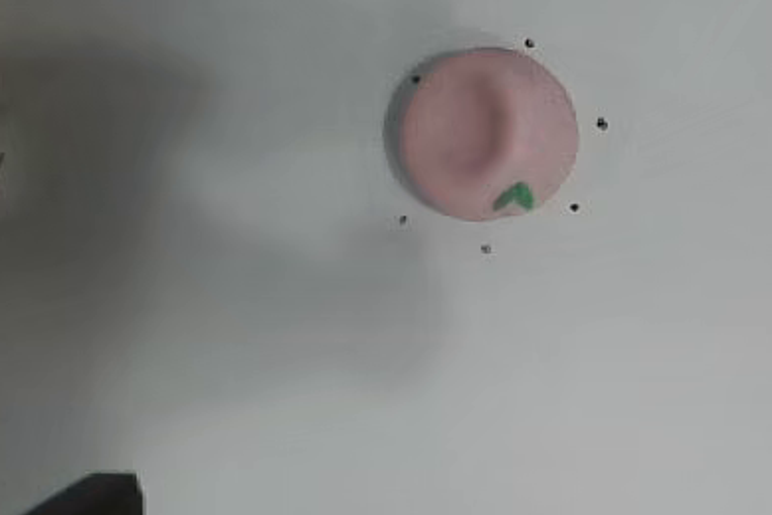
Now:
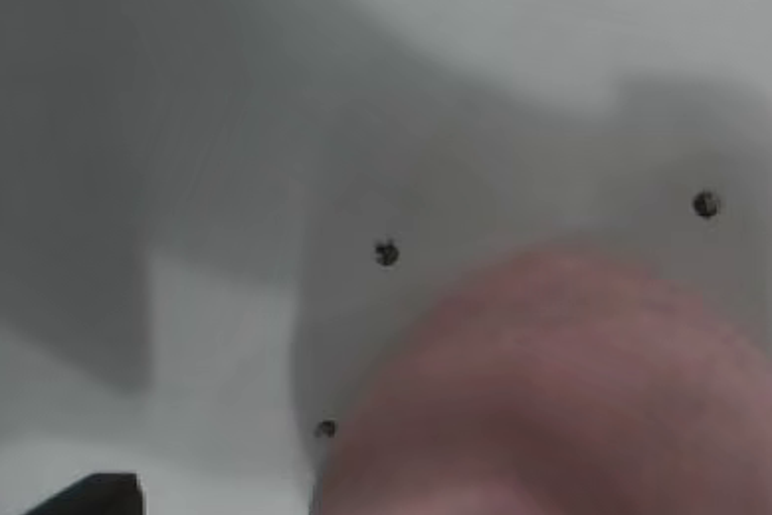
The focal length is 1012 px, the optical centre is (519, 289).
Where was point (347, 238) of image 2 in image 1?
[394, 69]
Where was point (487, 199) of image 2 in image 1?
[446, 48]
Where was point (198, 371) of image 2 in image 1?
[342, 127]
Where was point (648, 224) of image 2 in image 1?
[508, 48]
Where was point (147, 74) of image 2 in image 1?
[316, 23]
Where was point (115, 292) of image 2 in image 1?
[308, 101]
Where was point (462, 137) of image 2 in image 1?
[433, 27]
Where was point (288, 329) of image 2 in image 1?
[374, 106]
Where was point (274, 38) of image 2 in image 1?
[361, 4]
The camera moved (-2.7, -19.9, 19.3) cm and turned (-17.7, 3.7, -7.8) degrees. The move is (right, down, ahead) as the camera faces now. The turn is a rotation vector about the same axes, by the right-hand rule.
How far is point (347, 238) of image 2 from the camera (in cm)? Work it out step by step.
Match in image 1: (394, 69)
Lens distortion: small
Corrected for the turn = (394, 69) rotated by (17.7, -3.7, 7.8) degrees = (365, -321)
Shift in y = -321 − 238 = -559 px
Pixels from centre = -321 − 289 = -610 px
Depth = (focal length × move down − pixels from centre × move ahead) / shift = (1012 × (-19.9) − (-610) × 19.3) / (-559) = (-20138.8 − (-11773)) / (-559) = -8365.8 / (-559) = 15.0 cm
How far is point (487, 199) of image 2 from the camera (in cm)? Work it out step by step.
Match in image 1: (446, 48)
Lens distortion: small
Corrected for the turn = (446, 48) rotated by (17.7, -3.7, 7.8) degrees = (427, -338)
Shift in y = -338 − 199 = -537 px
Pixels from centre = -338 − 289 = -627 px
Depth = (focal length × move down − pixels from centre × move ahead) / shift = (1012 × (-19.9) − (-627) × 19.3) / (-537) = (-20138.8 − (-12101.1)) / (-537) = -8037.7 / (-537) = 15.0 cm
